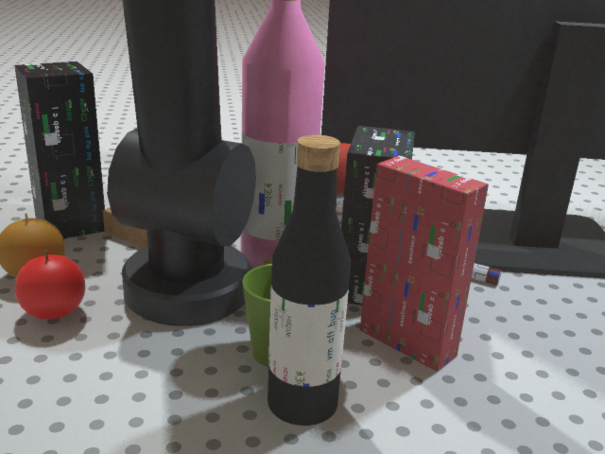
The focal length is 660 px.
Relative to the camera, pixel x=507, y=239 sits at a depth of 844 mm.
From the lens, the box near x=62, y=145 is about 760 mm away.
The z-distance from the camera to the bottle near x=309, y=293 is 479 mm.
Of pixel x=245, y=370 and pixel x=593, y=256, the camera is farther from pixel x=593, y=256.
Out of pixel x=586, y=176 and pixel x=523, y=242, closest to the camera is pixel x=523, y=242.
